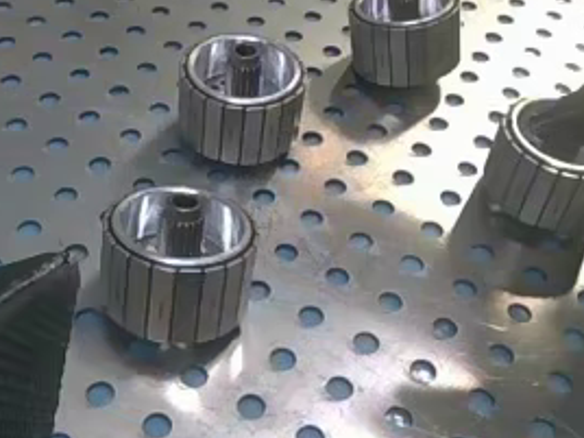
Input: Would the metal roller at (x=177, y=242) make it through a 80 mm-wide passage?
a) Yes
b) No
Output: a) Yes
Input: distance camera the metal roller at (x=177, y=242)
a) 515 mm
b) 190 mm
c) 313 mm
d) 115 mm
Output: b) 190 mm
